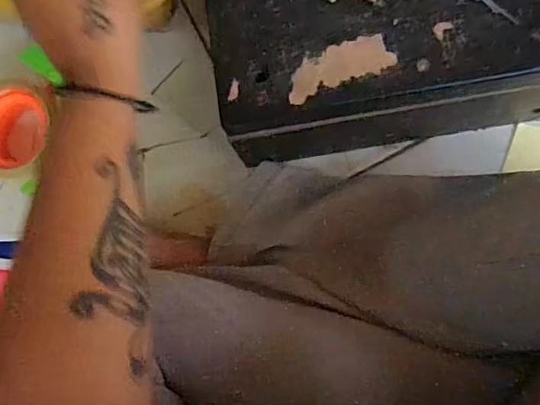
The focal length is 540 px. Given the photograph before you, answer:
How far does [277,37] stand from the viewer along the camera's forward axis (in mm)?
385

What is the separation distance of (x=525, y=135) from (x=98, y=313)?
40.4 centimetres

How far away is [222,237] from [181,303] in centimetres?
9.1

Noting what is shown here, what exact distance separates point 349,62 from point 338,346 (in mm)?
198

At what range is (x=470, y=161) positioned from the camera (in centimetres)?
49.3

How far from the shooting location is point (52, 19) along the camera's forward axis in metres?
0.298

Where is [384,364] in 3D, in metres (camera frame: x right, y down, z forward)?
(0.080, 0.115, 0.379)

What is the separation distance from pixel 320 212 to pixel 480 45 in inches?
6.42

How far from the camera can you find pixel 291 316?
387 mm

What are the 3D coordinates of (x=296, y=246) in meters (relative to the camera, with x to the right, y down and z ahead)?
(0.020, 0.036, 0.428)

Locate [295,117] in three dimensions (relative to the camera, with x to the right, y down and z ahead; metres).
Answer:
(0.016, -0.058, 0.380)

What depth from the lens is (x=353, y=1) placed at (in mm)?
384

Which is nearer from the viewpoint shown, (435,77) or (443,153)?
(435,77)

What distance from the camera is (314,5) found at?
38.5cm

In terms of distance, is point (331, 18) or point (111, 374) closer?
point (111, 374)

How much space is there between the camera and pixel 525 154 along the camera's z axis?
489 mm

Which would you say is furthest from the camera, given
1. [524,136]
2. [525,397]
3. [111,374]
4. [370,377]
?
[524,136]

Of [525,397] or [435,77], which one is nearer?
[525,397]

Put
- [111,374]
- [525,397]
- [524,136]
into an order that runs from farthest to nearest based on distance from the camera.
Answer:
[524,136]
[525,397]
[111,374]

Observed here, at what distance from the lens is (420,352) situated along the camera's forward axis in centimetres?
37.5

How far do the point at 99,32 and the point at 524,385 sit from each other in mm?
333

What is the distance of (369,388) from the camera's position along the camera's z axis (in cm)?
37.6

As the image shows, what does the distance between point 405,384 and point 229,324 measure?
129mm
